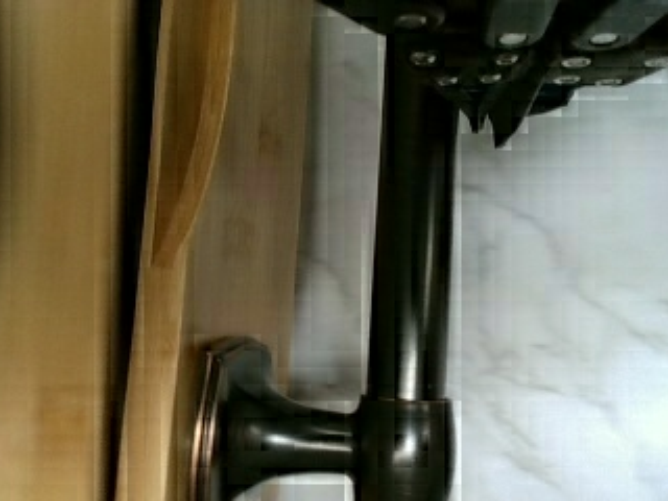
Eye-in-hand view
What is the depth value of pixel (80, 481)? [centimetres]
13.7 centimetres
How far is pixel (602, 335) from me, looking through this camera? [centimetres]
23.9 centimetres
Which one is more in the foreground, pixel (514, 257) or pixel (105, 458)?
pixel (105, 458)
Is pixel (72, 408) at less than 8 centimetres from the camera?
no
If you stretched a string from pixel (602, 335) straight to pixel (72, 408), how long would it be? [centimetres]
18.6 centimetres
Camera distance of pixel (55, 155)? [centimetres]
14.6 centimetres
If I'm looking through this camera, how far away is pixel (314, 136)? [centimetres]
26.9 centimetres
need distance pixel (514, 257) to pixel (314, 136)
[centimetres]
9.6 centimetres
